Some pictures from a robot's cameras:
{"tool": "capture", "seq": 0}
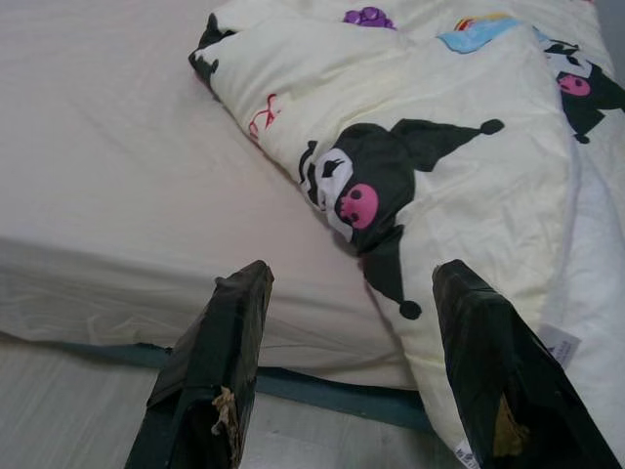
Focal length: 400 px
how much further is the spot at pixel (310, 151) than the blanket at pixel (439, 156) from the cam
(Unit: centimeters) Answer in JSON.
{"result_cm": 7.0}
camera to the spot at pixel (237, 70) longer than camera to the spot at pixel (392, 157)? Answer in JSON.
{"result": true}
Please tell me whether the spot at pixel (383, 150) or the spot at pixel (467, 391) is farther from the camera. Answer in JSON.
{"result": "spot at pixel (383, 150)"}
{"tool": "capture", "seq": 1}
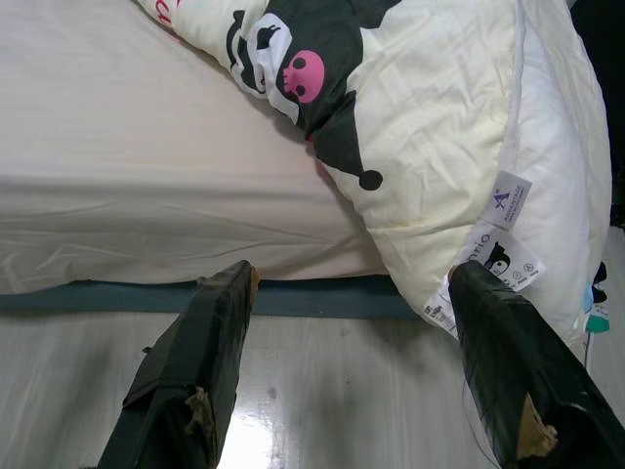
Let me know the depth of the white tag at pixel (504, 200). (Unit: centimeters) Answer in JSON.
{"result_cm": 29.3}
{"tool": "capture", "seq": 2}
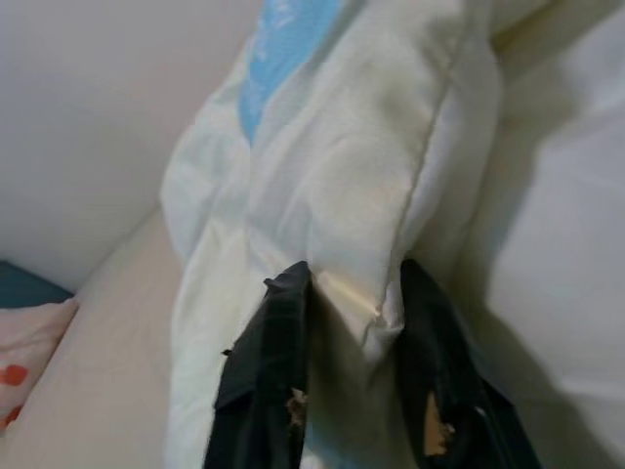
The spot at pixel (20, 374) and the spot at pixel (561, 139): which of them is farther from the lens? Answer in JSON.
{"result": "spot at pixel (20, 374)"}
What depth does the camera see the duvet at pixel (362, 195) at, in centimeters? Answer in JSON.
{"result_cm": 8.6}
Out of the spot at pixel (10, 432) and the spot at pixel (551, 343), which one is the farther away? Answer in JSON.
{"result": "spot at pixel (10, 432)"}
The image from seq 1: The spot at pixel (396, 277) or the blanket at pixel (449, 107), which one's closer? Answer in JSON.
{"result": "blanket at pixel (449, 107)"}
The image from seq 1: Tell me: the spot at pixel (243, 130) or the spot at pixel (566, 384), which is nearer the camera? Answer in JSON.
{"result": "spot at pixel (566, 384)"}
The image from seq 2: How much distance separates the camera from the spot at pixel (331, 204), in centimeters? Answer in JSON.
{"result_cm": 9.2}
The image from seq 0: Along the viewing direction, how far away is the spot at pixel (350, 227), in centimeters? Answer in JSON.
{"result_cm": 35.7}
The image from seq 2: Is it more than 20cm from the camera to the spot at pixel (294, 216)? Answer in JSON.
{"result": false}
